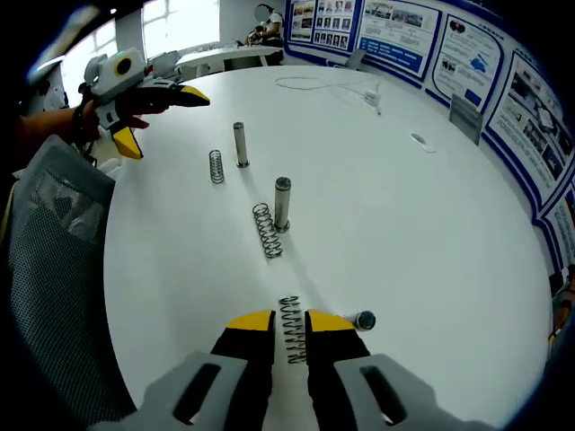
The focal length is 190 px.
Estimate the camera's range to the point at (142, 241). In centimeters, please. 15.6
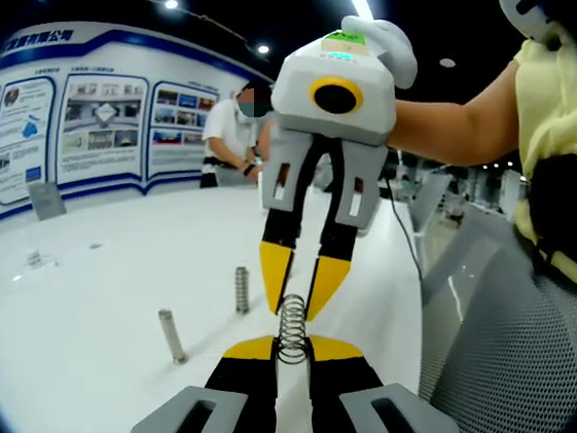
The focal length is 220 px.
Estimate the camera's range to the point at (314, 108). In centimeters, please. 11.4
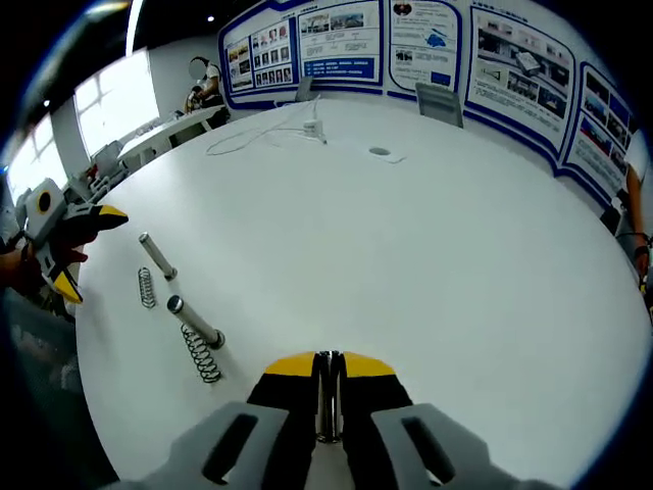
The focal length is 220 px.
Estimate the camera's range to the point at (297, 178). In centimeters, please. 30.5
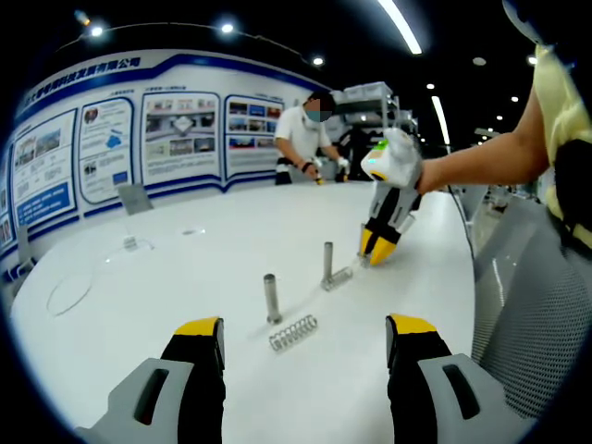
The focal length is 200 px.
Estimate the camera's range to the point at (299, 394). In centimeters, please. 11.2
